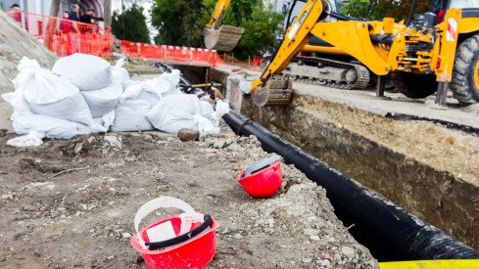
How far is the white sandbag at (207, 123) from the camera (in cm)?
562.9
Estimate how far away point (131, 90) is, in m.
5.38
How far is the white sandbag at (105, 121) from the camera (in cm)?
504.7
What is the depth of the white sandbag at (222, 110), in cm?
646.9
